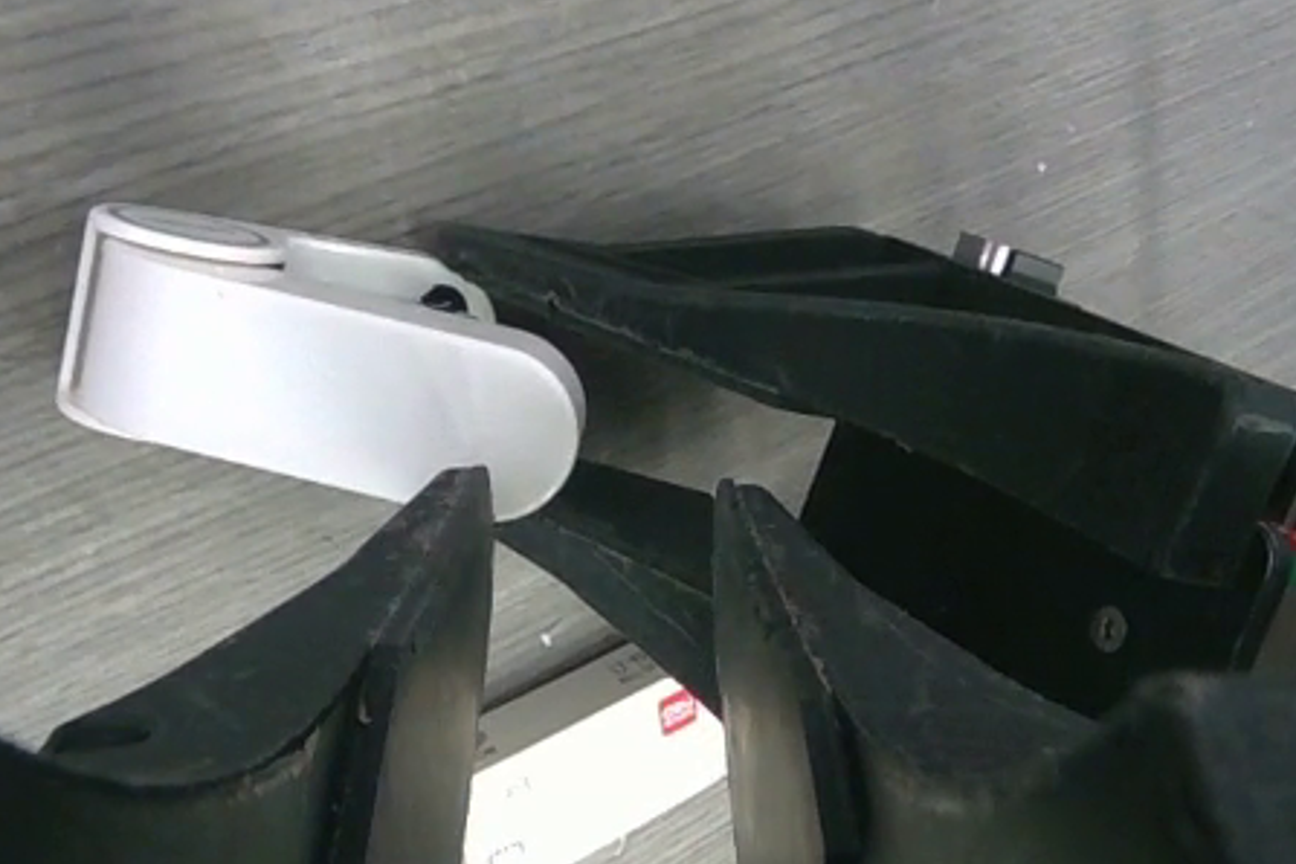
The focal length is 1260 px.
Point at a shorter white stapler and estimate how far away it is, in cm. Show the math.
Location: (288, 352)
Endpoints: (73, 314), (581, 408)
Apparent span = sqrt((581 - 73)^2 + (408 - 314)^2) = 517 px
Real span: about 6.8 cm
Depth = focal length * real span / apparent span = 1260 * 6.8 / 517 = 16.6 cm
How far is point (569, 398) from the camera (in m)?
0.169
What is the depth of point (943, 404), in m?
0.160
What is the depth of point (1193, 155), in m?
0.306
